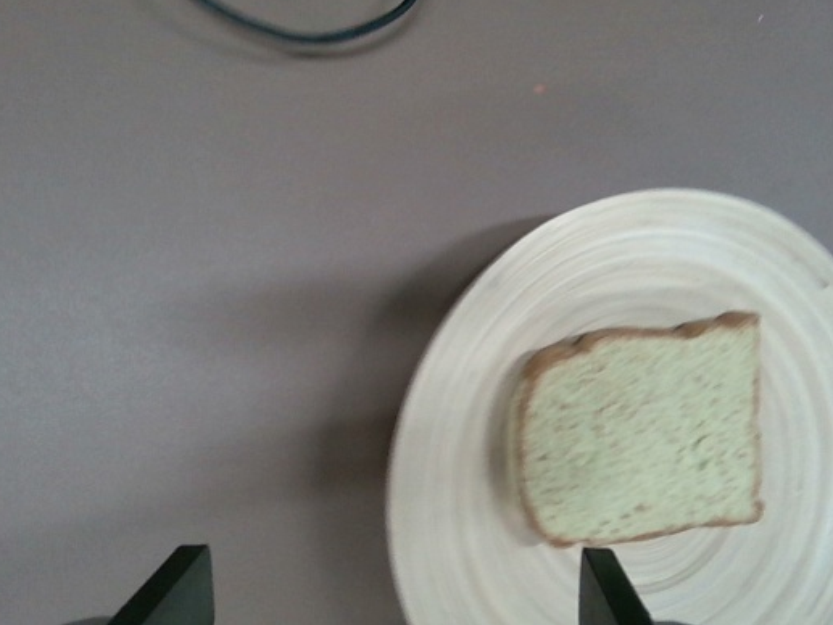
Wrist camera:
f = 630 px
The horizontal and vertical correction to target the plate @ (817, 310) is 22 centimeters right and 7 centimeters up.
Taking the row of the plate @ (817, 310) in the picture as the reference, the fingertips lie below it.
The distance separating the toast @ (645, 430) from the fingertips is 20 centimeters.
